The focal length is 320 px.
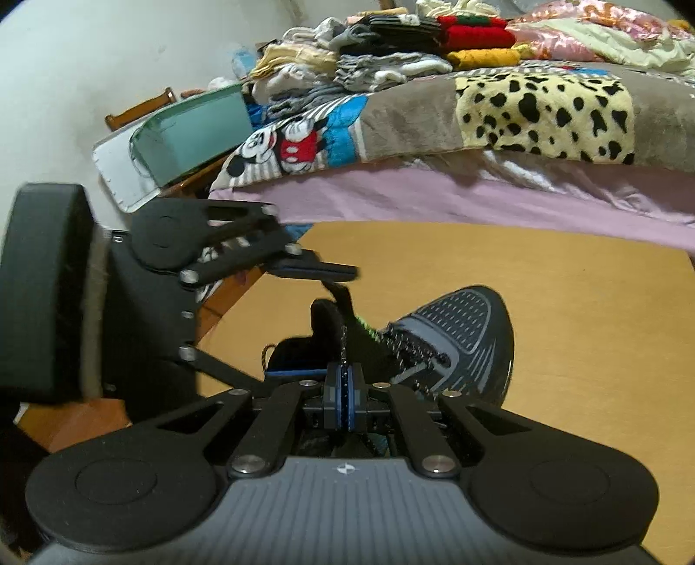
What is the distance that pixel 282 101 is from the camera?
0.62 metres

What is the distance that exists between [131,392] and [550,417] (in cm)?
28.2

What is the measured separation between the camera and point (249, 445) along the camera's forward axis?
0.06 meters

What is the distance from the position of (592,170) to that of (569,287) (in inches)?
9.16

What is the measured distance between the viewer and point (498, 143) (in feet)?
1.36

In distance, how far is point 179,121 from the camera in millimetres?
1029

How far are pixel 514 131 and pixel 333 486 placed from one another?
1.693 feet

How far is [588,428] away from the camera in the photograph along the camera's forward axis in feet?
0.60

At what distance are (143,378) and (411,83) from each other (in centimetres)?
61.1

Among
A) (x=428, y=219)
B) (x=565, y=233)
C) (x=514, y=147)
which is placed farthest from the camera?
(x=428, y=219)

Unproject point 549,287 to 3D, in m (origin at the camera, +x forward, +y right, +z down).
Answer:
(0.306, 0.229, -0.008)

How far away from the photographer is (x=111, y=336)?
0.12 metres

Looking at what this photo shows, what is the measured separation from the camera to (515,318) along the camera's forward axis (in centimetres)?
29.4

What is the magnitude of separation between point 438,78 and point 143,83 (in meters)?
1.61

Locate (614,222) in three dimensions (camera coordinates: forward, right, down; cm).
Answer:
(35.6, 41.9, -11.1)

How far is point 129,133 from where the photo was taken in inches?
44.64

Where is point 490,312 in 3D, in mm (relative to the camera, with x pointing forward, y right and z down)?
(240, 119, 15)

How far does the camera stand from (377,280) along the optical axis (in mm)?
414

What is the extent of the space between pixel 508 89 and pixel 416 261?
1.018 feet

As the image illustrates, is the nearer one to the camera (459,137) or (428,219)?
(459,137)

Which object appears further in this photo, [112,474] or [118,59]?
[118,59]

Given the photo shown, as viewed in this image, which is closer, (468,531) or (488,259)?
(468,531)

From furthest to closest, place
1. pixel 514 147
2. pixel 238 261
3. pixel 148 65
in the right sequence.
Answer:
pixel 148 65 > pixel 514 147 > pixel 238 261
